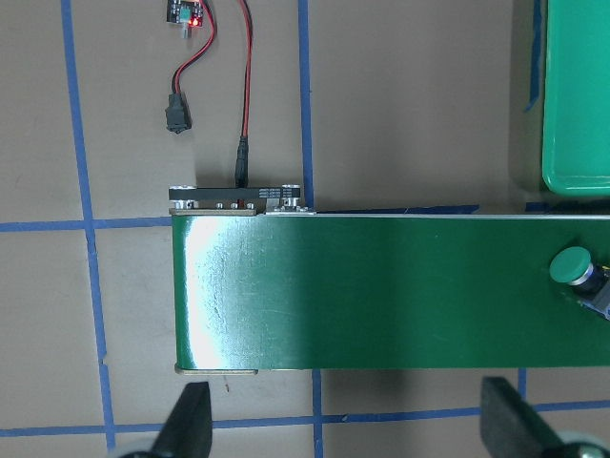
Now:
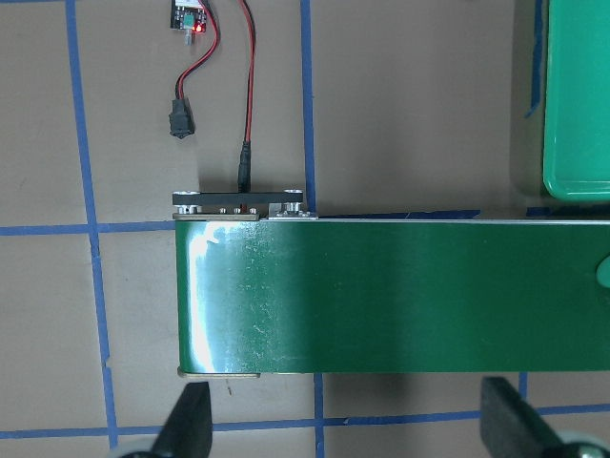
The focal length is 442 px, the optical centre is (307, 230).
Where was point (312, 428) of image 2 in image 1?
[310, 426]
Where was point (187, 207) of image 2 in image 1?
[183, 202]
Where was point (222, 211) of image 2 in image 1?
[219, 206]
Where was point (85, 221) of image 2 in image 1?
[81, 217]
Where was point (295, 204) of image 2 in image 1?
[293, 199]
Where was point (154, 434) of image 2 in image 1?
[154, 433]
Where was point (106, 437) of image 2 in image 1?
[103, 435]
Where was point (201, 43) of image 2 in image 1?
[198, 37]
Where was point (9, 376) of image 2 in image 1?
[5, 373]
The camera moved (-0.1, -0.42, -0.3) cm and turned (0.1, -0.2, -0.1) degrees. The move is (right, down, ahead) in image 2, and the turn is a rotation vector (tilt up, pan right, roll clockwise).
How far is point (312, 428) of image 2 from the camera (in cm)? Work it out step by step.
Same point in image 1: (310, 426)
Lens distortion: small
Without the rotation = (310, 426) rotated by (-0.1, 0.2, 0.1) degrees = (311, 427)
Parallax in x = 311 - 312 = -1 px, too small to triangulate
Depth by eye ≈ 52.2 cm
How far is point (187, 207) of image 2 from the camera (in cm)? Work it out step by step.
Same point in image 1: (183, 202)
Lens distortion: small
Without the rotation = (183, 202) rotated by (-0.1, 0.2, 0.1) degrees = (185, 203)
Parallax in y = 203 - 207 = -4 px, too small to triangulate
Depth by eye ≈ 41.4 cm
